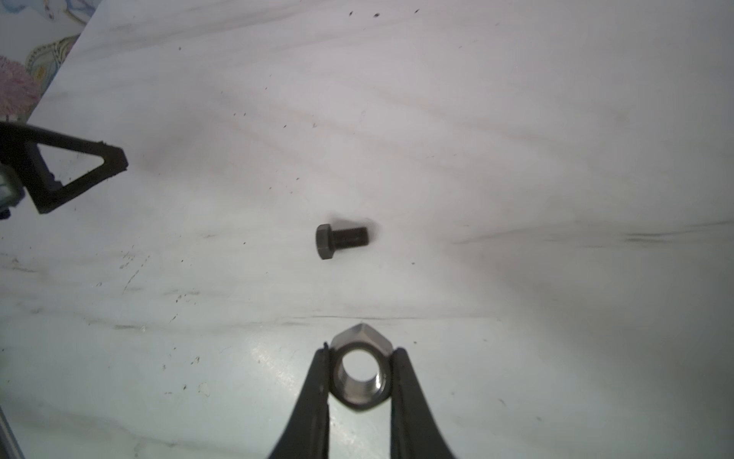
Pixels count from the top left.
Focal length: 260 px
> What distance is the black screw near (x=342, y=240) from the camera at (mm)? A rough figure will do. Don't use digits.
Two hundred millimetres.
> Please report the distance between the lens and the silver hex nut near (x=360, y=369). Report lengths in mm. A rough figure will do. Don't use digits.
Eighty millimetres.
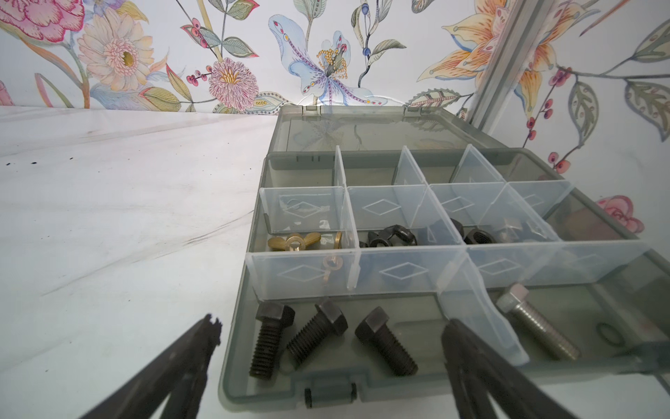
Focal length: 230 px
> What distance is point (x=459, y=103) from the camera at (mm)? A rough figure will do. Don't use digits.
Four hundred fifty-six millimetres.
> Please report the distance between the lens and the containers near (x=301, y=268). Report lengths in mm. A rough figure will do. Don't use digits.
One hundred fifty-four millimetres.
